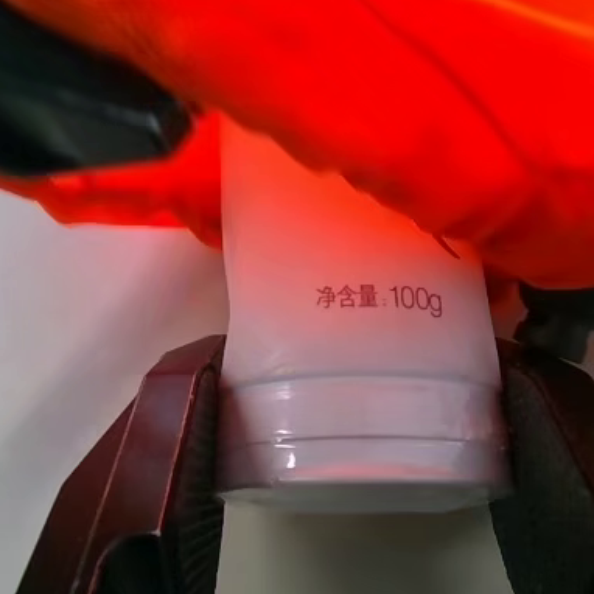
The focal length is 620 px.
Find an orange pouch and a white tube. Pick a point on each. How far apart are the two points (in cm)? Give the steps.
Orange pouch: pixel (451, 92), depth: about 6.1 cm
White tube: pixel (342, 356), depth: about 7.5 cm
Offset in the image plane: about 2.9 cm
Depth offset = 7.5 - 6.1 = 1.4 cm
Straight-line distance = sqrt(offset in the image plane^2 + depth offset^2) = sqrt(2.9^2 + 1.4^2) = 3.2 cm
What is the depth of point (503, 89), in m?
0.06
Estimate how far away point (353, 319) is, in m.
0.08
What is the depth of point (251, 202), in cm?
8.9
